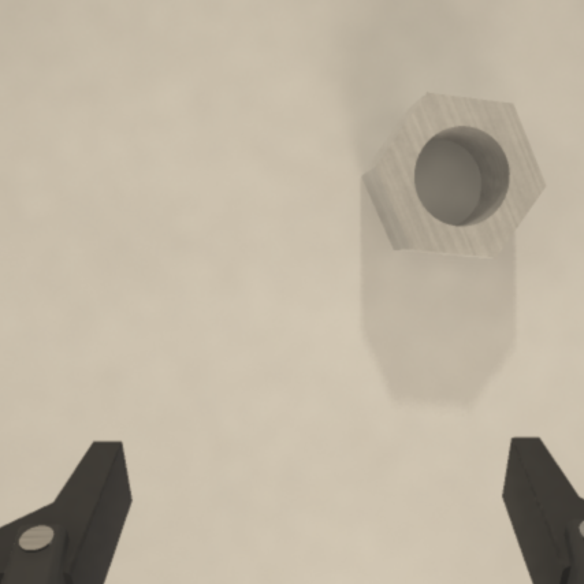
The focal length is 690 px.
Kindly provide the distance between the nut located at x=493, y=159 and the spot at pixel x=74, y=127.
109 mm
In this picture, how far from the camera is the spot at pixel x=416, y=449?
196 mm
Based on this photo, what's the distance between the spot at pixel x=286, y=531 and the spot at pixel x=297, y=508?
7 mm
